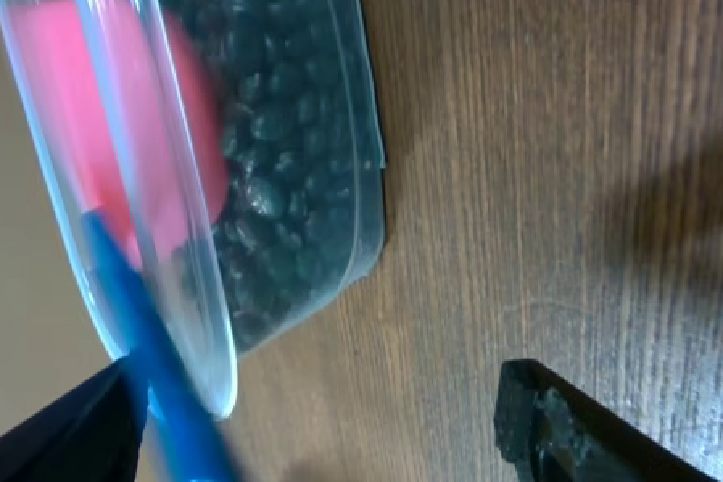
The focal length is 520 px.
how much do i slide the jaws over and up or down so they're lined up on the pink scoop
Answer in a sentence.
Move the gripper 9cm left and 5cm up.

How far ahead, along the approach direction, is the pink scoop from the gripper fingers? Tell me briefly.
10cm from the fingertips.

